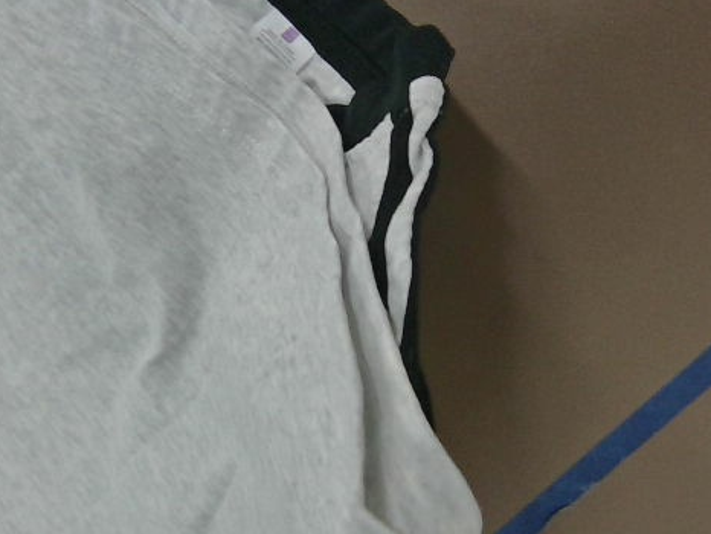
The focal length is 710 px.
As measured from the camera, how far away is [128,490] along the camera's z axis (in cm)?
28.4

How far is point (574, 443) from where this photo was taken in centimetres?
25.5

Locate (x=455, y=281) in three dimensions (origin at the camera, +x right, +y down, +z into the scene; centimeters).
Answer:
(3.6, 0.5, 25.7)

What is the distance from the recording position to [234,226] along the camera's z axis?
262 mm

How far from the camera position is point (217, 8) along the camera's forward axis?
26.1 centimetres

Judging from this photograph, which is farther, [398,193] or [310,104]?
[310,104]

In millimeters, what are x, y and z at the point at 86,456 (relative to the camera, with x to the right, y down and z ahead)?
(-111, 78, 291)

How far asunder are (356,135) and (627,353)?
120mm

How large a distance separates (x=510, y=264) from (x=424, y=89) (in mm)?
74

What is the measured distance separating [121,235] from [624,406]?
0.196 meters

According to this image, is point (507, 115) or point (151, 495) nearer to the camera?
point (507, 115)

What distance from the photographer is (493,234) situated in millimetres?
253

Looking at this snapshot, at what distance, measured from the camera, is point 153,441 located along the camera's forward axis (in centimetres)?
27.9

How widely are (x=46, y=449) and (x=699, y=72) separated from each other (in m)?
0.287

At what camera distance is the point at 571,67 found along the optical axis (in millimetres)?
241

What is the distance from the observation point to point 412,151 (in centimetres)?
21.6

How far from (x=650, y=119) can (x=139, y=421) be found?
0.219 m

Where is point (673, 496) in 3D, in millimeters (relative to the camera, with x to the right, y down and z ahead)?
(109, 79, 249)

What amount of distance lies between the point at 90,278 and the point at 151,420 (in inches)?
2.42

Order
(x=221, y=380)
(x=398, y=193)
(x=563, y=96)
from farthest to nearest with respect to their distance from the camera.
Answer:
(x=221, y=380) > (x=563, y=96) > (x=398, y=193)

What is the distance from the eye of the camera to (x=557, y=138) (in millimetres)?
244

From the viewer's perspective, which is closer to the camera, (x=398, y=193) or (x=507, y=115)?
(x=398, y=193)

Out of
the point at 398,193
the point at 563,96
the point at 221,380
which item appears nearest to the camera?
the point at 398,193
